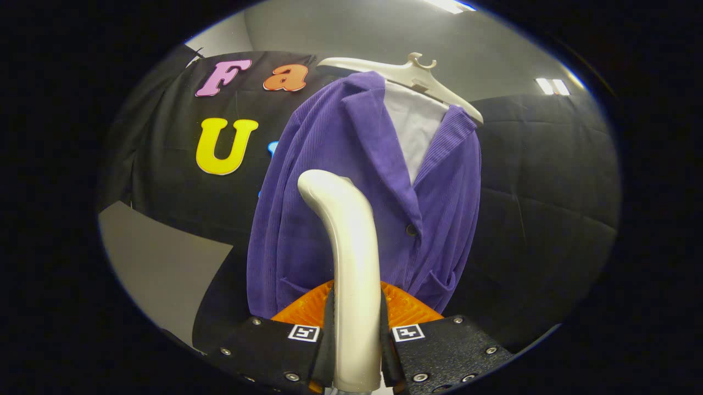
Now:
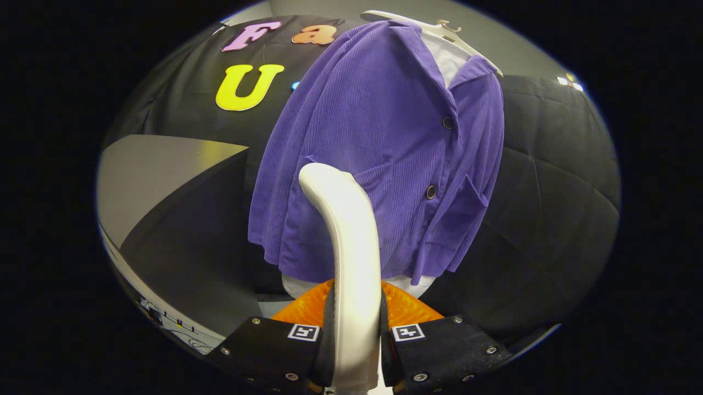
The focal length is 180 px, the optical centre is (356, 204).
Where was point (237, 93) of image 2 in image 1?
[216, 154]
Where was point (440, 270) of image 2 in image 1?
hidden
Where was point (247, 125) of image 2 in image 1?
[231, 191]
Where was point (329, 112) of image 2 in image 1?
[290, 236]
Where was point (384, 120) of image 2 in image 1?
hidden
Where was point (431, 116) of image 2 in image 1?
[393, 222]
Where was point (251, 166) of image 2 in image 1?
[239, 230]
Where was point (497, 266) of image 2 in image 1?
[488, 304]
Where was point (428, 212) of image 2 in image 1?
hidden
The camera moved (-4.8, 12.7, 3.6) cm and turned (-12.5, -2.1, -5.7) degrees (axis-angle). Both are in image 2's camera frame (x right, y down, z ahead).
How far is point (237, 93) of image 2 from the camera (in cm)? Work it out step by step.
Same point in image 1: (216, 154)
Lens distortion: too large to triangulate
Estimated depth ≈ 52.8 cm
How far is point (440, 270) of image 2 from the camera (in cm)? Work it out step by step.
Same point in image 1: hidden, so can't triangulate
Estimated depth ≈ 32.3 cm
